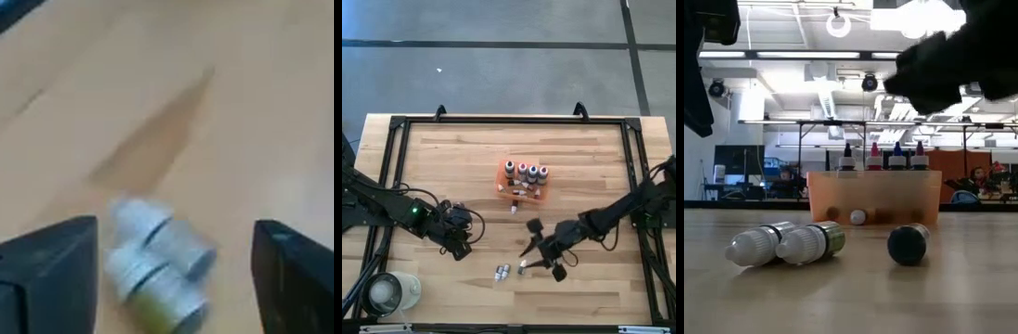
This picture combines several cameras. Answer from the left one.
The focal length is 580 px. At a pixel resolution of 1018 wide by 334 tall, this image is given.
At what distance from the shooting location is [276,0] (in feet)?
1.327

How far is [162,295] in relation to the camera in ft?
0.670

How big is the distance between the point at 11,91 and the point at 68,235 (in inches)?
8.66

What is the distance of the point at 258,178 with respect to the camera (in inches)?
10.93

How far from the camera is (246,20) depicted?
0.380 metres

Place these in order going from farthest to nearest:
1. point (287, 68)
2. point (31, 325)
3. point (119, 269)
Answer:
point (287, 68)
point (119, 269)
point (31, 325)

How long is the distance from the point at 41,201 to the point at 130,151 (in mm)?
52

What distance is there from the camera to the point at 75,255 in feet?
0.292

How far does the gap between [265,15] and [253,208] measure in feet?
0.579

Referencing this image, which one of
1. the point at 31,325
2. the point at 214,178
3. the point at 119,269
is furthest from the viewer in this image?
the point at 214,178

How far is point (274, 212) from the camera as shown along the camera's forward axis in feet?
0.864

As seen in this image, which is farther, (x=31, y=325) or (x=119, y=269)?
(x=119, y=269)

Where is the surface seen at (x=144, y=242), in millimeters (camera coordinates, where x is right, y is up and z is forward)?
(-9, -29, 223)

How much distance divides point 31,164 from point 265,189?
11.0cm

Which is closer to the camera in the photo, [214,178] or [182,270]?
[182,270]

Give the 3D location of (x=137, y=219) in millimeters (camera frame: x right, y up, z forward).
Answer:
(-12, -21, 230)

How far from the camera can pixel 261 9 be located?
15.44 inches

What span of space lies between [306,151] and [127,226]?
0.113 metres

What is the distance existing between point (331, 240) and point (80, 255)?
18.7 cm

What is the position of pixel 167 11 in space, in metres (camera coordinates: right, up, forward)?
(0.000, 0.102, 0.376)

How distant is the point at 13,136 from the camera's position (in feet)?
0.909

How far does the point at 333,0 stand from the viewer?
414 mm

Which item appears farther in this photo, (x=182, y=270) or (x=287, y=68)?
(x=287, y=68)
